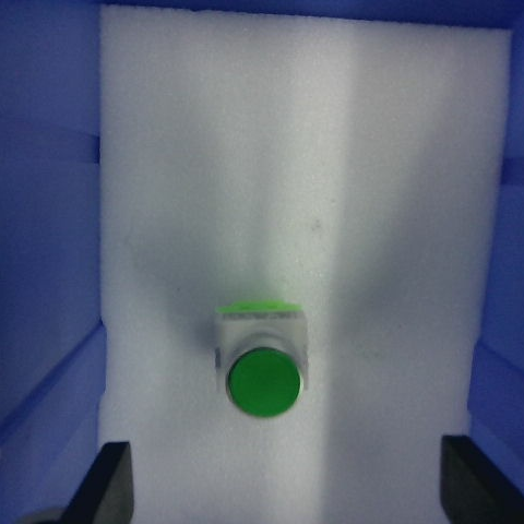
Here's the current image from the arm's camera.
Check whether the width of the button at (262, 366) is under 3 inches.
1: No 2: Yes
2

Looking at this photo, is the button at (262, 366) or the blue bin at (13, 273) farther from where the picture was taken?
1: the button 2: the blue bin
1

